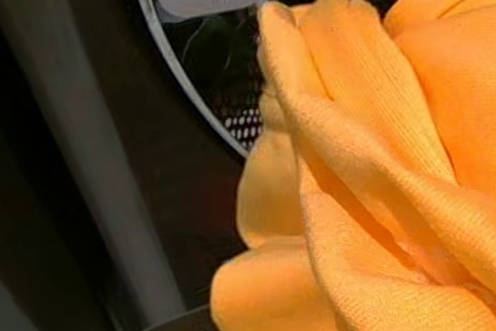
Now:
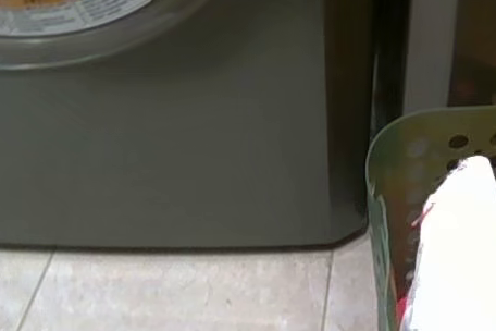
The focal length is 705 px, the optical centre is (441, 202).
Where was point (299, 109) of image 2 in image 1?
out of view
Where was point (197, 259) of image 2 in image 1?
out of view
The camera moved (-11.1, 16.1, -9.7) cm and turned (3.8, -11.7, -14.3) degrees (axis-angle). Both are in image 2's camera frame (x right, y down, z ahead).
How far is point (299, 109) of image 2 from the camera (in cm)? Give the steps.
Match in image 1: out of view, so can't triangulate
Estimated depth ~ 71.4 cm
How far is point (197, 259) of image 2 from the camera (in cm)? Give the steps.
Match in image 1: out of view, so can't triangulate
Estimated depth ~ 87.3 cm
